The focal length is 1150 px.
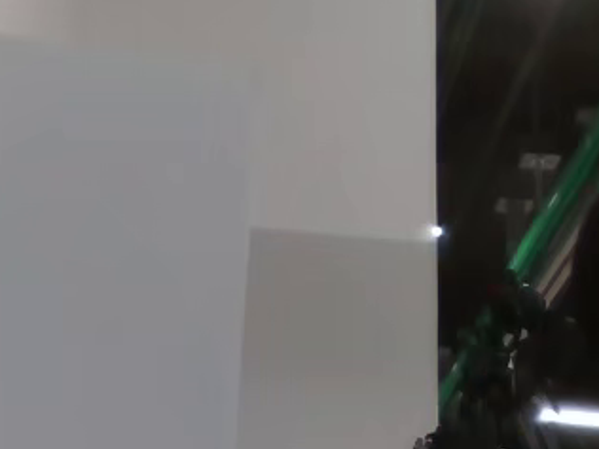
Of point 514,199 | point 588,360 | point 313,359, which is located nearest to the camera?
point 588,360

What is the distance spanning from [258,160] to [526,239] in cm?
298.5

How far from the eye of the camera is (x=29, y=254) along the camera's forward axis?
93.1 cm

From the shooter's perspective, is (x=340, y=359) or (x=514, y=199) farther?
(x=514, y=199)

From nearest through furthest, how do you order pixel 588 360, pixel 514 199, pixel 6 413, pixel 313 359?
pixel 6 413, pixel 588 360, pixel 313 359, pixel 514 199

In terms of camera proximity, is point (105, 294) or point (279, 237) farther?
point (279, 237)

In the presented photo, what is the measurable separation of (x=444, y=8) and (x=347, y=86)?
2212 millimetres

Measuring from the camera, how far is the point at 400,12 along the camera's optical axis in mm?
2314

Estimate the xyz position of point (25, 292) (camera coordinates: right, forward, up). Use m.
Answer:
(-0.221, 0.914, -0.055)

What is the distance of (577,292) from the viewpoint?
1.16 meters

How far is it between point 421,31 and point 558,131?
8.764 feet

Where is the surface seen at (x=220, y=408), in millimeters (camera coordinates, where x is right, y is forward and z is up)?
(-61, 895, -144)

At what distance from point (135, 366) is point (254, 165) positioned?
4.062 ft

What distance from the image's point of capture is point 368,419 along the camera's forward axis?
1.92 meters

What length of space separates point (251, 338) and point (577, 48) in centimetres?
279.7

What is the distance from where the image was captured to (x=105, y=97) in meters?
1.02

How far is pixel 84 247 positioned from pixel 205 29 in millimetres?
1369

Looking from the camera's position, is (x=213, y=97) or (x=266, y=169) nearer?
(x=213, y=97)

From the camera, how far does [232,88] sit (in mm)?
1049

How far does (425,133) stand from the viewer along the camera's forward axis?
7.169ft

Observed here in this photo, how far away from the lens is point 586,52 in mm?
4405

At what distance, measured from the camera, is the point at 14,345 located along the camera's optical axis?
35.07 inches

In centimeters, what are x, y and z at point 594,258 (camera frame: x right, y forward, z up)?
(27.7, 113.8, -3.3)
